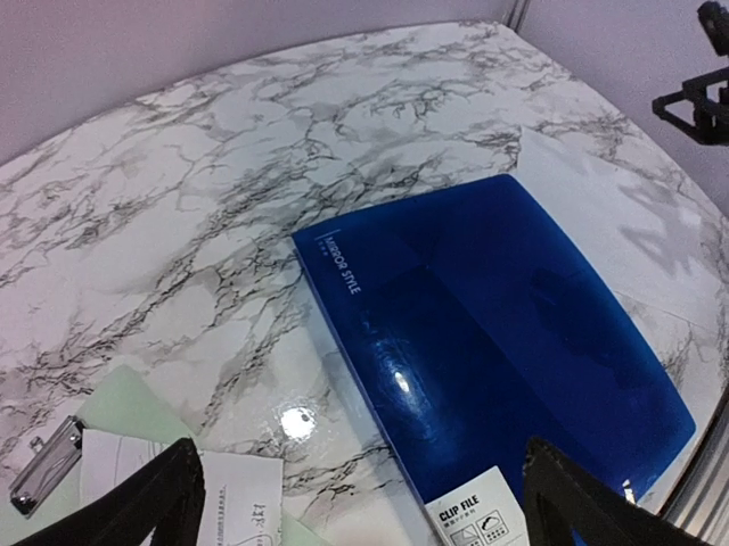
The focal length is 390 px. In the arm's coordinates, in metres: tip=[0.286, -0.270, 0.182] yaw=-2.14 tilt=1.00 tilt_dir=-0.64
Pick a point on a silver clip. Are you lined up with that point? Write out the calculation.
Silver clip: pixel (57, 455)
Where the gripper would land, going straight down: (336, 479)
Error right in the image ≈ -0.210 m
Error up in the image ≈ -0.015 m (measured in the arm's xy plane; from this camera angle, the point appears above the landing spot)
Image right, in the arm's axes = (cos(yaw), sin(yaw)) = (cos(-2.14), sin(-2.14)) = (-0.539, -0.842)
Image up, in the arm's axes = (-sin(yaw), cos(yaw)) = (0.842, -0.539)
Move = error right * image right + error up * image up = -0.210 * (-0.539, -0.842) + (-0.015) * (0.842, -0.539) = (0.101, 0.185) m
Target = tip + move = (0.286, -0.270) + (0.101, 0.185) = (0.387, -0.085) m
Length of the move = sqrt(0.101^2 + 0.185^2) = 0.211 m
Lined up (within 0.02 m)? 0.211 >= 0.02, so no
